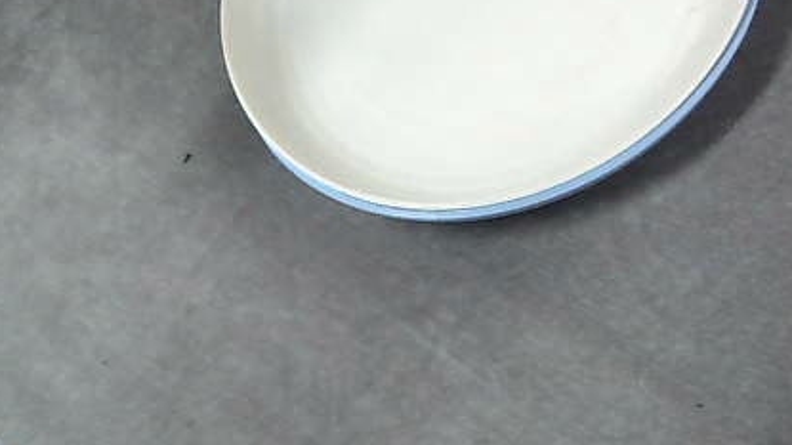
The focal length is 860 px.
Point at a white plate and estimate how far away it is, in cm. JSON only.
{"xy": [495, 27], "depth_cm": 34.3}
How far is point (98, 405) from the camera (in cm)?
36.1
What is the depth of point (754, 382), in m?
0.270
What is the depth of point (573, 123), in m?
0.312
